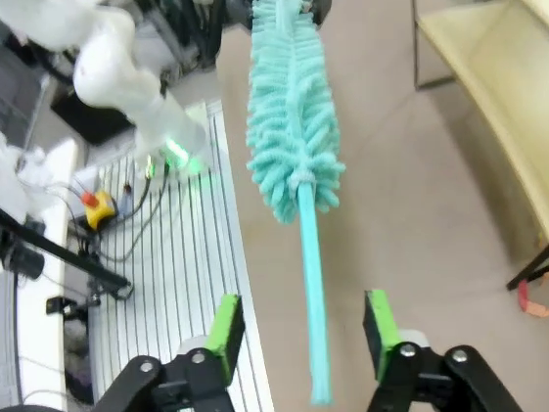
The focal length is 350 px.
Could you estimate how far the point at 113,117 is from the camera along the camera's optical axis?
6.882 feet

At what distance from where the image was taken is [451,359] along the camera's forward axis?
9.2cm

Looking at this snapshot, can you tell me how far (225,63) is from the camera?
32.23 inches

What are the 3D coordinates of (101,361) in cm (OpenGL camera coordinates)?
(-41.8, -37.4, -72.4)

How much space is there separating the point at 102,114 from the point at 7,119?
4.886 feet

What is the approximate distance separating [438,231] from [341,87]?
0.35m

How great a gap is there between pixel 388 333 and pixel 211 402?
0.204 ft

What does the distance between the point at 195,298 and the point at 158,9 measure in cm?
192.0

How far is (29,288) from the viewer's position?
0.76m

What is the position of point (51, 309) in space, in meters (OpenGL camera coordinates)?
(-0.532, -0.247, -0.701)

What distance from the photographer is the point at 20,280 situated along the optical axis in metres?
0.79

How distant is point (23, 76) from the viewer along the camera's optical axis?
2.92 meters

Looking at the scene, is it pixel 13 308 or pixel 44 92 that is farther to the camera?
pixel 44 92

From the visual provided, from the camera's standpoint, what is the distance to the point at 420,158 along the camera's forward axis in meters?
0.55

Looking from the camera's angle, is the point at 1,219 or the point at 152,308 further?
the point at 152,308

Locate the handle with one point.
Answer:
[311, 294]

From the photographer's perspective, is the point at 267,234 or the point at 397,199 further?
the point at 267,234

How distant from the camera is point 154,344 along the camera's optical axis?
0.71 meters
